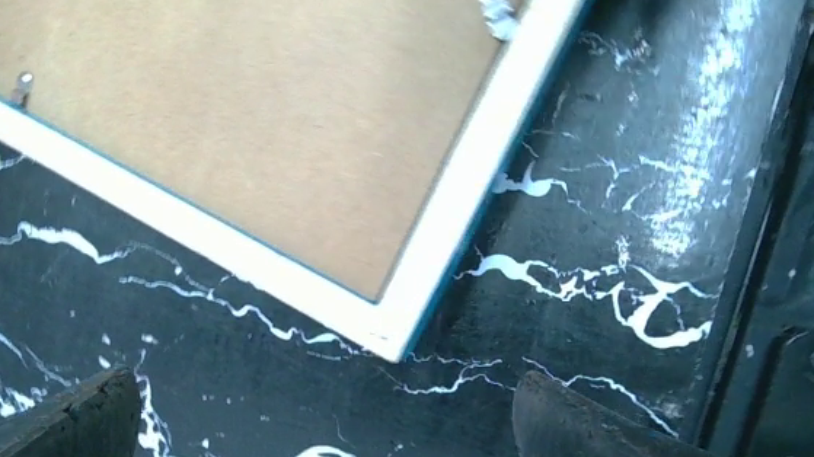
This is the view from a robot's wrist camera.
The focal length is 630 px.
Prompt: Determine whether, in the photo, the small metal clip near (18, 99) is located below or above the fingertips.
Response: above

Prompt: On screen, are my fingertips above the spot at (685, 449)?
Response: yes

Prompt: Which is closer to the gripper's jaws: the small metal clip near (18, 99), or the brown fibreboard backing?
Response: brown fibreboard backing

